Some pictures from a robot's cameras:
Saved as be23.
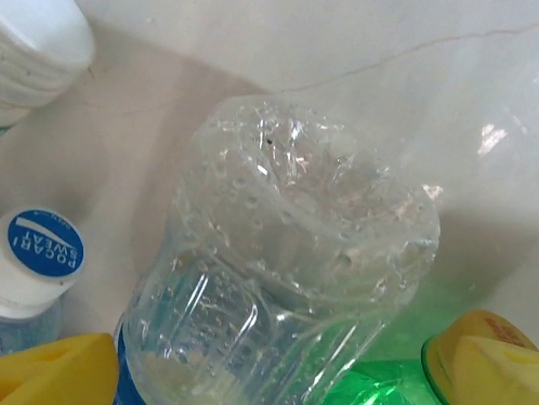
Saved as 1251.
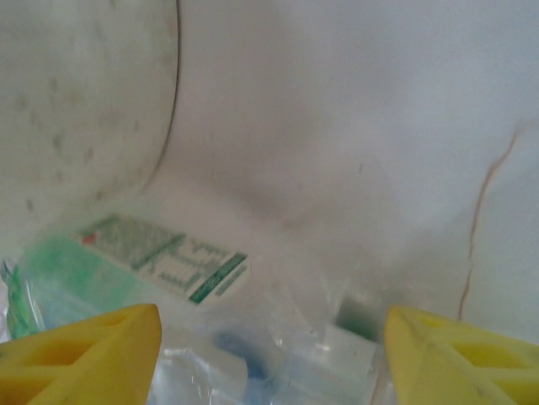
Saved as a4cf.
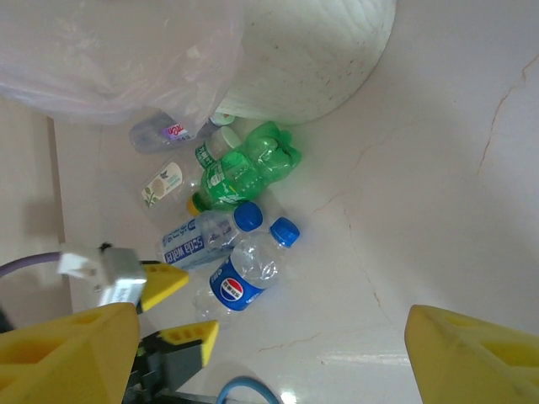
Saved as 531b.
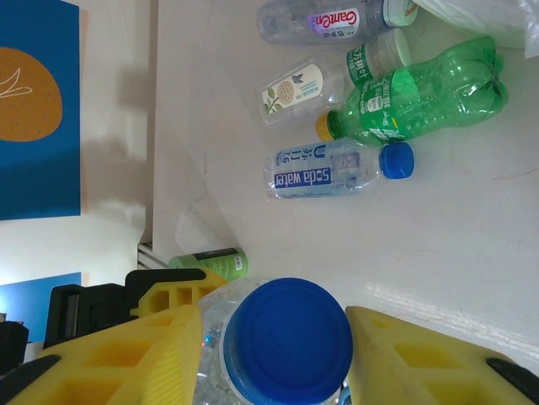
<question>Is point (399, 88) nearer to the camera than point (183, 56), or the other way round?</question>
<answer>point (399, 88)</answer>
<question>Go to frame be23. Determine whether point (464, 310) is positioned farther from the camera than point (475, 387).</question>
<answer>yes</answer>
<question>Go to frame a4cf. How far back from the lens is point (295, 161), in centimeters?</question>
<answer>35.3</answer>
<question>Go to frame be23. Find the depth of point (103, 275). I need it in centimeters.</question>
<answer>17.1</answer>
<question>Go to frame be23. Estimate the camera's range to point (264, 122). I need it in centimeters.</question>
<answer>12.2</answer>
